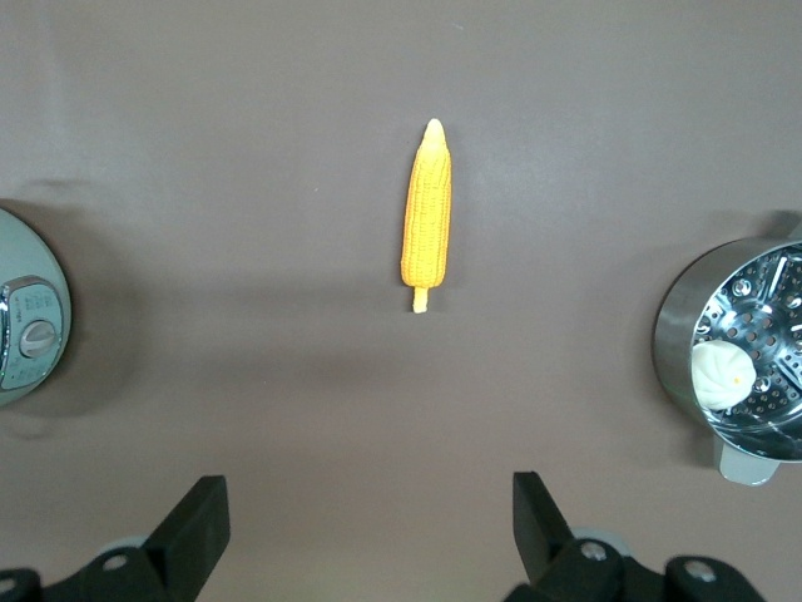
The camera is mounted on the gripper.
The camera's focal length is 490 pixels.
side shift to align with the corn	Right: 1.6 inches.
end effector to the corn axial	14.6 inches.
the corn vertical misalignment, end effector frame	Up: 4.2 inches.
